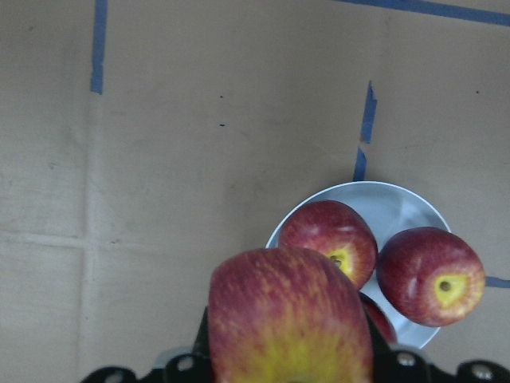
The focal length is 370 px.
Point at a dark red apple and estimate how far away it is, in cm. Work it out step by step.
Pixel: (431, 274)
Endpoints: (396, 309), (464, 241)
Span in the image = sqrt((464 - 396)^2 + (309 - 241)^2) = 96 px
Physical span: about 7.0 cm
Depth = focal length * physical span / span in the image = 370 * 7.0 / 96 = 27.0 cm
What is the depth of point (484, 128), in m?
0.31
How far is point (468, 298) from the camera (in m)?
0.26
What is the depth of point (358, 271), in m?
0.27
